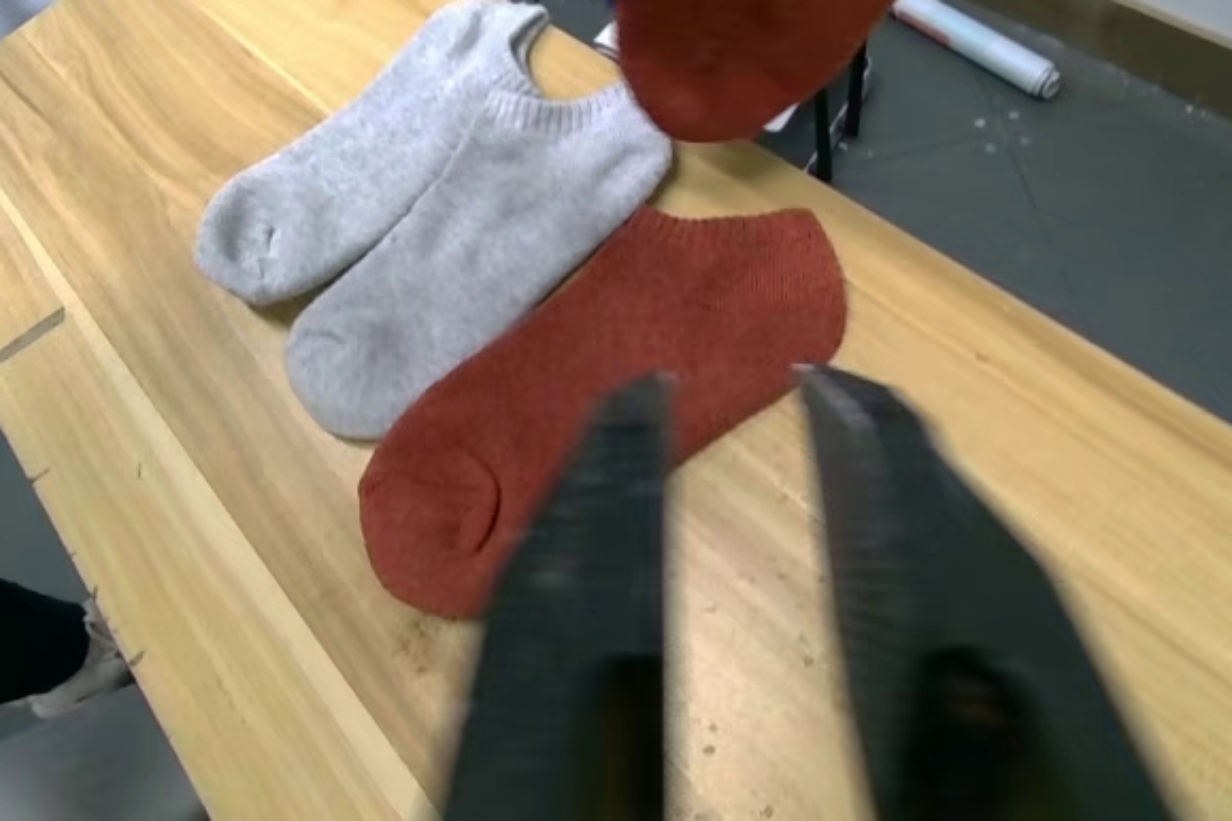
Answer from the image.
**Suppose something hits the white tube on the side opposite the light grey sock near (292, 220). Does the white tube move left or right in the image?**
Left.

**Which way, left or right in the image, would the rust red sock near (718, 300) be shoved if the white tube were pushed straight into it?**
Left.

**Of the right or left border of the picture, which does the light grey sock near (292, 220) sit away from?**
Right.

